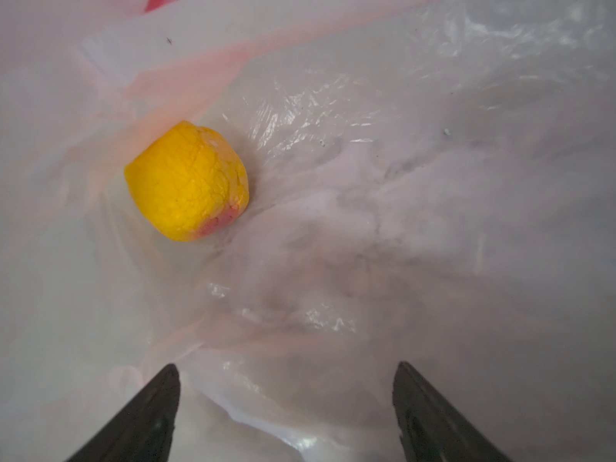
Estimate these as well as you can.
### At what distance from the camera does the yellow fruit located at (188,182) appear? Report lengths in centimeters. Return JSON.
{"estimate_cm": 12.3}

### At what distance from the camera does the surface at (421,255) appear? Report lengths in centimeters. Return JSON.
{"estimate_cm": 12.6}

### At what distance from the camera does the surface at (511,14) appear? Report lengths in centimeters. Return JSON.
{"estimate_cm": 13.8}

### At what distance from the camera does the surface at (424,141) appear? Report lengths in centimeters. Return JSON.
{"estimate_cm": 13.8}

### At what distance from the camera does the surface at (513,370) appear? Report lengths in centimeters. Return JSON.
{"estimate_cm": 10.6}

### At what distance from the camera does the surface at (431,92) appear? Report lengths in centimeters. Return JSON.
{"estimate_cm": 14.3}

